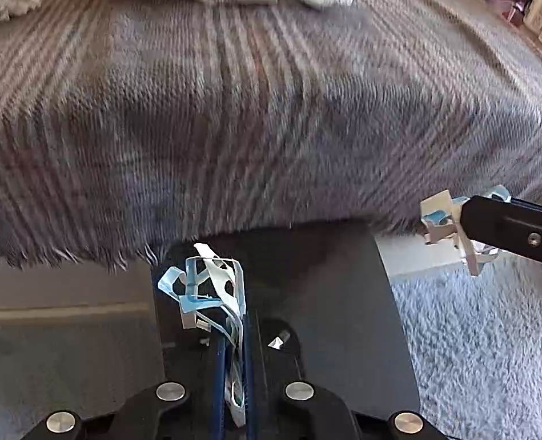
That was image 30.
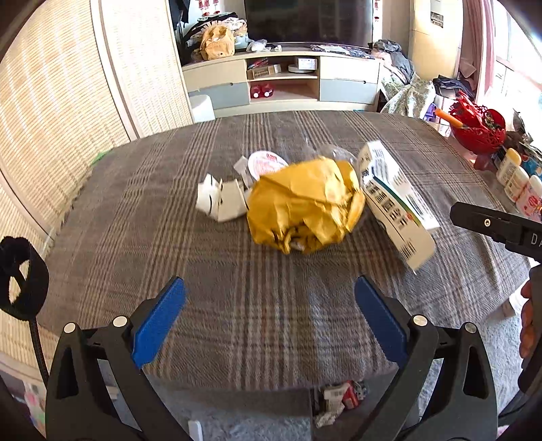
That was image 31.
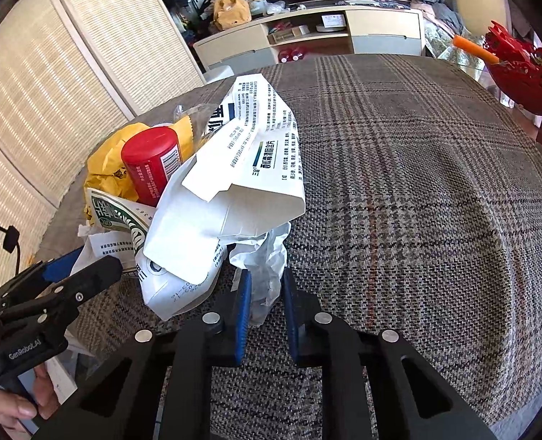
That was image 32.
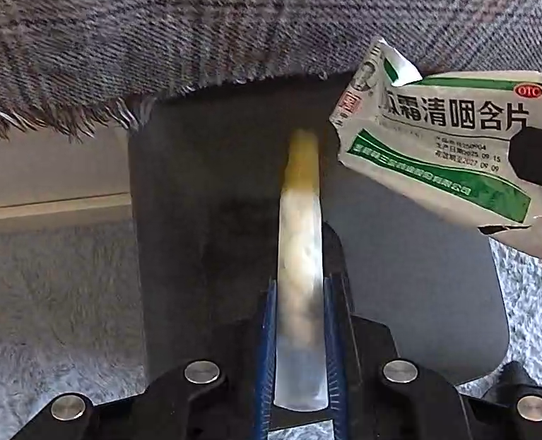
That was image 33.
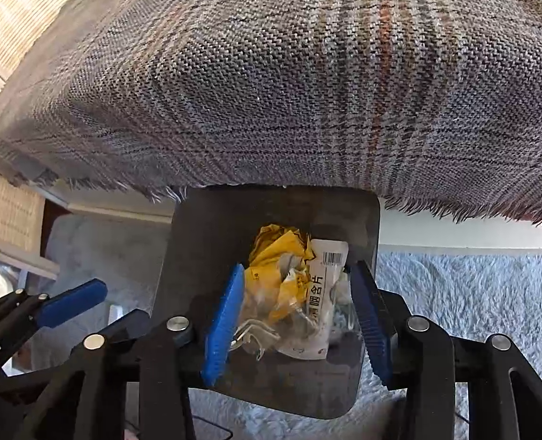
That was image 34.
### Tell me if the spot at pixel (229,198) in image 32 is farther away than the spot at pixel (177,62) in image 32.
no

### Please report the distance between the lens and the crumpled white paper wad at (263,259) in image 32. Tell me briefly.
12.6 centimetres.

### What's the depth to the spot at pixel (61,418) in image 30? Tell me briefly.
5.9 centimetres, roughly.

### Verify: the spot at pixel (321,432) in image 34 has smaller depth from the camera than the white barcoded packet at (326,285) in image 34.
no

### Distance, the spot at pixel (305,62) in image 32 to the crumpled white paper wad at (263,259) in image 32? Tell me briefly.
Roughly 39.8 centimetres.

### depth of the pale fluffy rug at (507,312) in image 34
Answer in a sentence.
Its depth is about 32.7 centimetres.

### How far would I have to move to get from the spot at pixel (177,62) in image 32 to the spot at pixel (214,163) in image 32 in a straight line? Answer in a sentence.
It's about 106.6 centimetres.

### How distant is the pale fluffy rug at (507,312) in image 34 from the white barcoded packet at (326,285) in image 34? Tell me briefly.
Approximately 36.2 centimetres.

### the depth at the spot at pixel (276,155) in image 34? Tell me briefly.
About 17.5 centimetres from the camera.

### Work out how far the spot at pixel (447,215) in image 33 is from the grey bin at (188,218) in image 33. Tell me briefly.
About 12.7 centimetres.

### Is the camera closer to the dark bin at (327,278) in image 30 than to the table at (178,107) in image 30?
no

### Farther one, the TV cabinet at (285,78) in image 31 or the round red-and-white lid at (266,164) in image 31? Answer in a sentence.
The TV cabinet, it's more distant.

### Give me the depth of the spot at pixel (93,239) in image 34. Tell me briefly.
63.0 centimetres.

